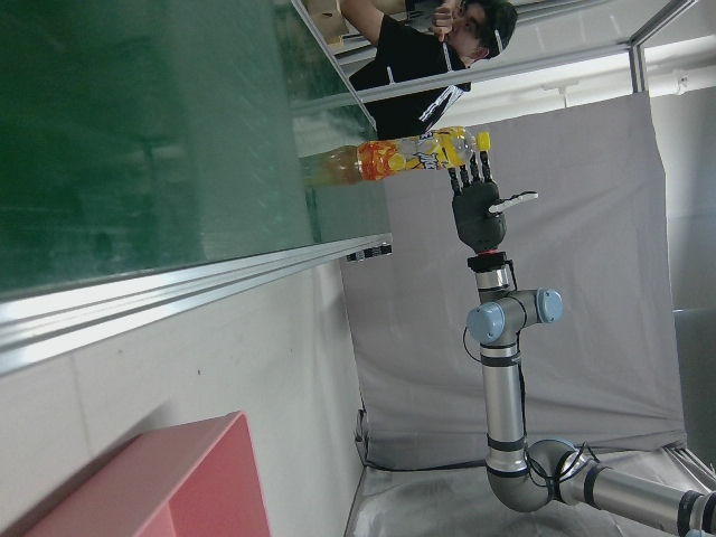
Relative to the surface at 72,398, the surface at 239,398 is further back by 32.1cm.
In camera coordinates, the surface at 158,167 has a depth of 21.8cm.
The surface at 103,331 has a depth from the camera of 17.2cm.
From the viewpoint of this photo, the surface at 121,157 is 19.2cm away.
